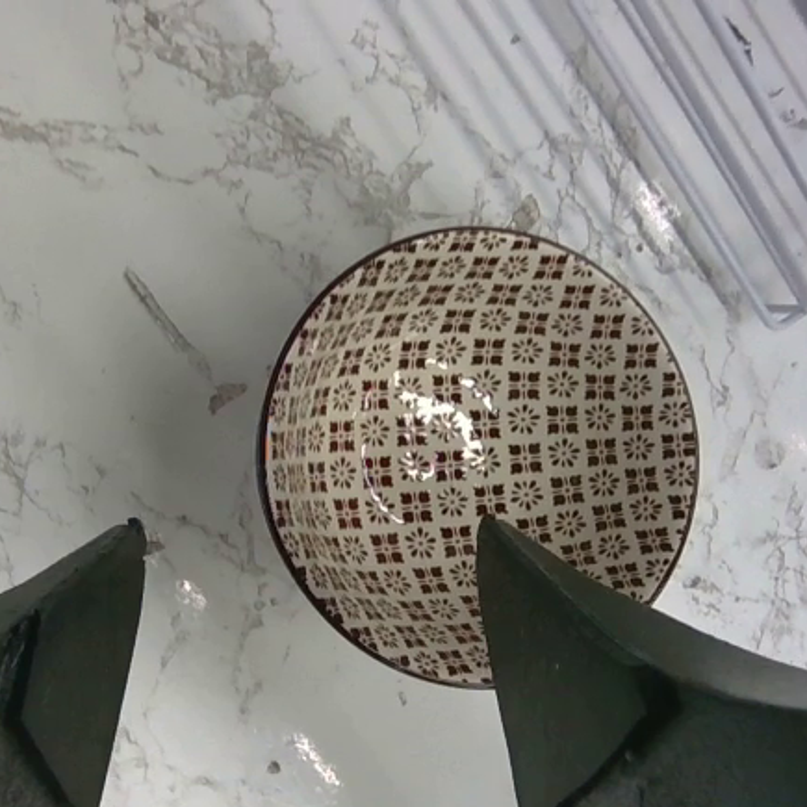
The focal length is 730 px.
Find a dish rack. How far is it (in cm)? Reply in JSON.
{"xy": [770, 134], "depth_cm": 28.4}
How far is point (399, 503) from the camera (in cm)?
23.0
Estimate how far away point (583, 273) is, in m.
0.190
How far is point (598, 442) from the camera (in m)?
0.216
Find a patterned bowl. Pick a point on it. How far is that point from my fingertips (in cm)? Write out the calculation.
Where the fingertips would meet: pixel (308, 538), depth ≈ 14.9 cm
Patterned bowl: pixel (473, 375), depth ≈ 23.1 cm
Ahead = object depth − fingertip depth = 23.1 − 14.9 = 8.2 cm
Right of the fingertips ≈ 5.2 cm
Down from the fingertips ≈ -4.2 cm
Straight-line distance = √(ahead² + right² + down²) = √(8.2² + 5.2² + (-4.2)²) = 10.6 cm
